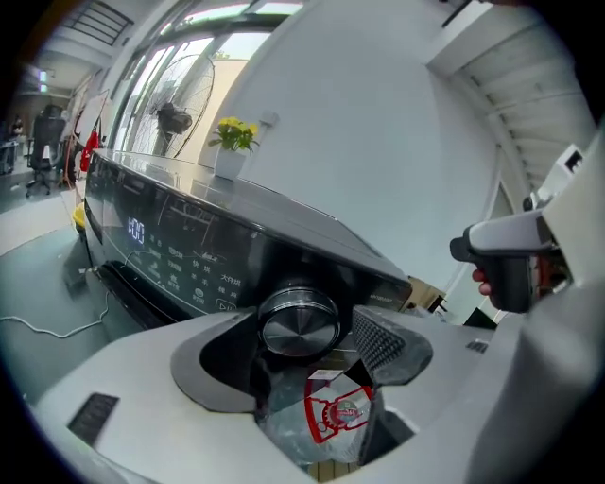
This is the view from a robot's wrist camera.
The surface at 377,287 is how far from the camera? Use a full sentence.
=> The surface at 377,287 lies at roughly 11.3 centimetres from the camera.
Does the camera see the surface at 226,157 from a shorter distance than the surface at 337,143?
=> yes
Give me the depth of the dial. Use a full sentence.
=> The distance from the camera to the dial is 10.5 centimetres.
